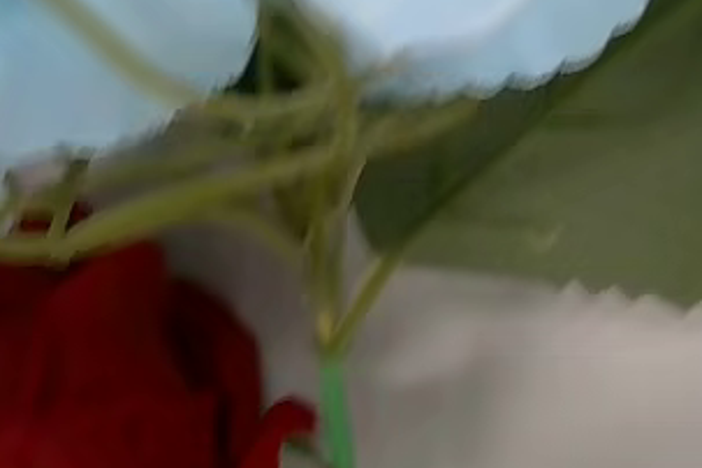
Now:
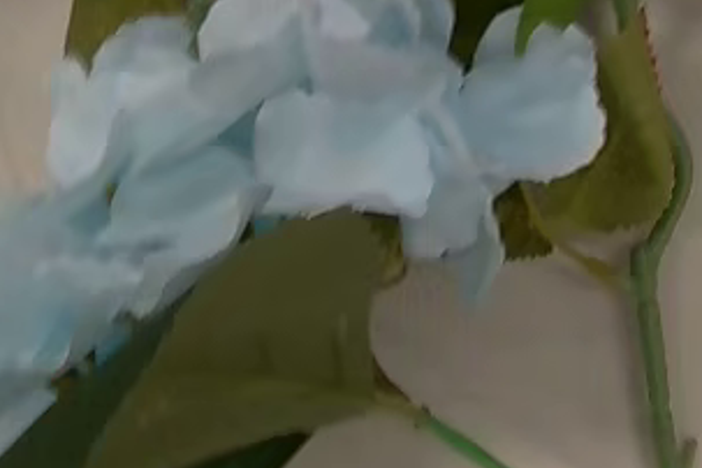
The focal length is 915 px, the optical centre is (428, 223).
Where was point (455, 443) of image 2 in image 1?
out of view
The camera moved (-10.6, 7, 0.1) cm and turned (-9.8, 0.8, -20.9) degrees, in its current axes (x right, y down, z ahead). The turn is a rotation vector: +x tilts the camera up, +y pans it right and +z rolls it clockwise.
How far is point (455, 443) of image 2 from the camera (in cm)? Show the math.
Same point in image 1: out of view, so can't triangulate
Depth by eye ≈ 25.5 cm
